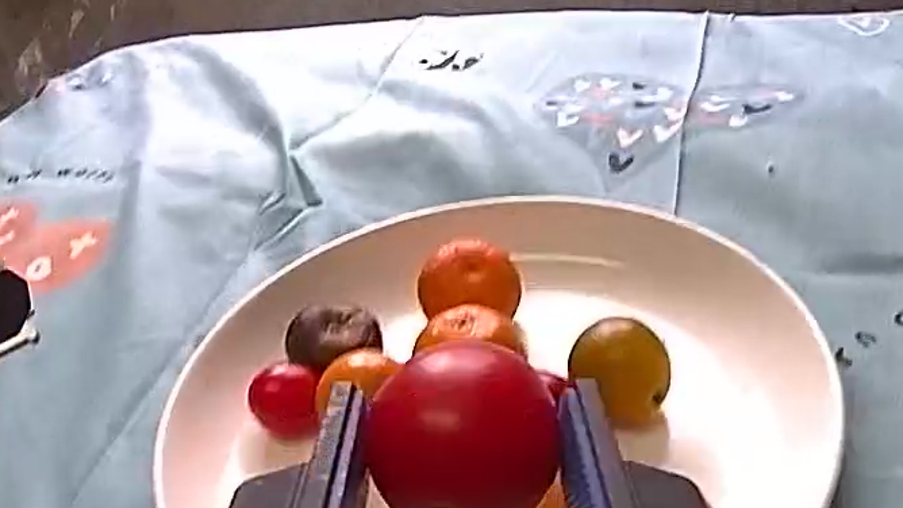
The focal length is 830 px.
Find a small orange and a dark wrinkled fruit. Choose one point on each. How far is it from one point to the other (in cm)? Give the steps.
Small orange: at (469, 269), depth ≈ 35.1 cm
Dark wrinkled fruit: at (327, 330), depth ≈ 34.6 cm
Offset in the image plane ≈ 6.5 cm
Depth offset = 35.1 - 34.6 = 0.5 cm
Distance = √(offset in the image plane² + depth offset²) = √(6.5² + 0.5²) = 6.5 cm
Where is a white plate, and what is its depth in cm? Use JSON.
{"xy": [754, 385], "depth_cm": 30.2}
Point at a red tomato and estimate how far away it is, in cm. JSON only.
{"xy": [462, 434], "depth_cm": 11.2}
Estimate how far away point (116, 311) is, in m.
0.412
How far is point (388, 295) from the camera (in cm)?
38.4
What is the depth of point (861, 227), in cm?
36.7
